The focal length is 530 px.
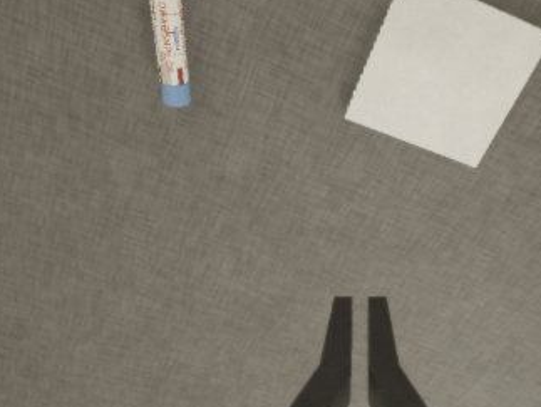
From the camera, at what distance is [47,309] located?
45.7 centimetres

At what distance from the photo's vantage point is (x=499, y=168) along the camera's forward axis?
33.0 cm

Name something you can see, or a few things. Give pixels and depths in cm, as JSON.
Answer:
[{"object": "tile", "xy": [444, 69], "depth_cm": 29.7}]

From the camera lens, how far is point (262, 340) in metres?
0.446

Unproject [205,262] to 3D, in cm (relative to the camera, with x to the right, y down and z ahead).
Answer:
(-4.7, 4.4, 40.9)

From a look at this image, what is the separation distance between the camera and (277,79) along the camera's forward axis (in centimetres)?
32.4

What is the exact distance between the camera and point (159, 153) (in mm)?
365

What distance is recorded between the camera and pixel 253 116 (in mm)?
340

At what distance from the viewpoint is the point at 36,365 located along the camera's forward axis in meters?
0.497

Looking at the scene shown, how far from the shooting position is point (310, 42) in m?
0.309
